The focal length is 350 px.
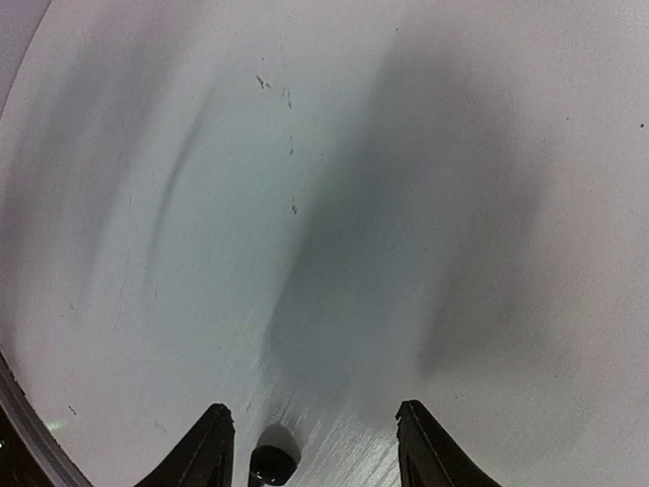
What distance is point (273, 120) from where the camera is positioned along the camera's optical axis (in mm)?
124

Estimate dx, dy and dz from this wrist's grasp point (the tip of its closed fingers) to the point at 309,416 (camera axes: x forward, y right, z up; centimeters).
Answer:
(2.3, -0.2, -1.0)

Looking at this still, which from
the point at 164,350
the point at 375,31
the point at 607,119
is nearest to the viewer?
the point at 607,119

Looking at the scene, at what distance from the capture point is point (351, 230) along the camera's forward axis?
0.370 ft

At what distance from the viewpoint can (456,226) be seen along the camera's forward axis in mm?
101

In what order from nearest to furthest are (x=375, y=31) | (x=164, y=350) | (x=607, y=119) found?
(x=607, y=119) → (x=375, y=31) → (x=164, y=350)

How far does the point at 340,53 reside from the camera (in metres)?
0.12

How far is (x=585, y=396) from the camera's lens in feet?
0.27

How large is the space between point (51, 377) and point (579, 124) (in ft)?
1.03

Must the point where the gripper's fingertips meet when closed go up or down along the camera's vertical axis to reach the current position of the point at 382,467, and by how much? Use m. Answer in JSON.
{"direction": "down", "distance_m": 0.028}

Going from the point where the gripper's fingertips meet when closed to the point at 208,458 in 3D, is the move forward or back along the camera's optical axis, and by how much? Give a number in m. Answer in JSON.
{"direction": "back", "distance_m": 0.019}

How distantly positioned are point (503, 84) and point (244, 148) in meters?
0.10

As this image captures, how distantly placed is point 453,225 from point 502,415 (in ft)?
0.21

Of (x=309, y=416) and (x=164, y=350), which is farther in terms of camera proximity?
(x=164, y=350)

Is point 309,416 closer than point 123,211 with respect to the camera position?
Yes

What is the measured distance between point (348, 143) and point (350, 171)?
1.0 cm

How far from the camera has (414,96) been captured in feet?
0.35

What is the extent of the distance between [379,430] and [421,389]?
2.2 centimetres

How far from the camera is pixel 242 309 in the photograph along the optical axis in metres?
0.13

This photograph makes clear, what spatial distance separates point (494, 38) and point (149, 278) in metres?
0.17

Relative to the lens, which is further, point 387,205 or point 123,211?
point 123,211

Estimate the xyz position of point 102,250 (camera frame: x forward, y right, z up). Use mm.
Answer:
(158, -111, -3)

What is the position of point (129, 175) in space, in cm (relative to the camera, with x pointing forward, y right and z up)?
(15.2, -9.2, 3.4)

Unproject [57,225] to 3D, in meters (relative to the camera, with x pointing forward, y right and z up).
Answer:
(0.177, -0.163, 0.012)

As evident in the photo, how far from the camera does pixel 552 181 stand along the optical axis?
91mm

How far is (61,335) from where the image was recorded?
6.87 inches

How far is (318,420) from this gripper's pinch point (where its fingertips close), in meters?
0.03
